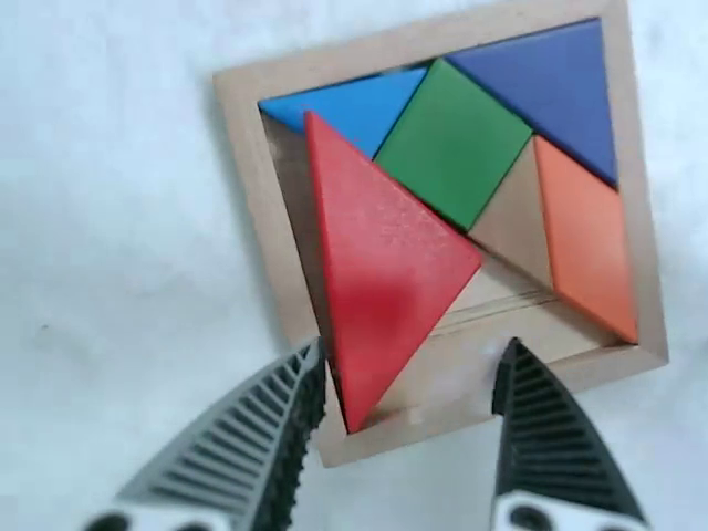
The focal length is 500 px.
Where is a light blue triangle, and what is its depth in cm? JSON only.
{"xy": [355, 106], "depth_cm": 12.9}
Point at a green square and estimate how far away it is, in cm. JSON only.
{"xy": [454, 144], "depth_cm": 13.3}
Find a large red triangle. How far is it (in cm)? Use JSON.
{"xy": [377, 266], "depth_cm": 13.5}
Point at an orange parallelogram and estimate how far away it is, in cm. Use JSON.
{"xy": [585, 242], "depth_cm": 14.2}
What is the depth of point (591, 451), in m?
0.093
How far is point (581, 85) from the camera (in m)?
0.132
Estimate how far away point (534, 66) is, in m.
0.129
